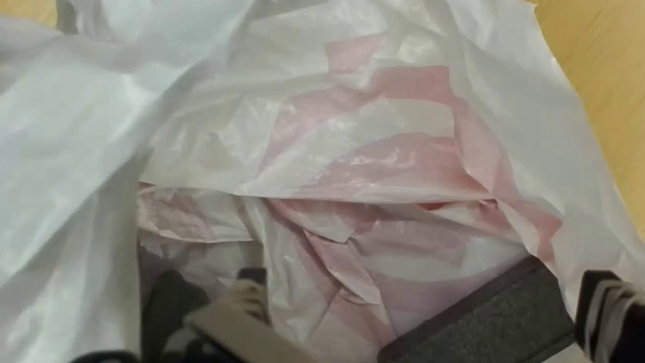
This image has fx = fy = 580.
What distance is the spot at column 412, row 279 from the camera at? Use a full sentence.
=> The camera sees the spot at column 412, row 279 at a depth of 38.0 cm.
How far from the spot at column 270, row 287 is the dark grey block seen at column 479, row 339? Use a full sentence.
=> A string stretched from the dark grey block seen at column 479, row 339 to the spot at column 270, row 287 would measure 13.7 cm.
How far is it from the spot at column 400, row 211 over to the spot at column 315, row 306? Reply in plain English.
=> Straight-line distance, the spot at column 400, row 211 to the spot at column 315, row 306: 8.6 cm.
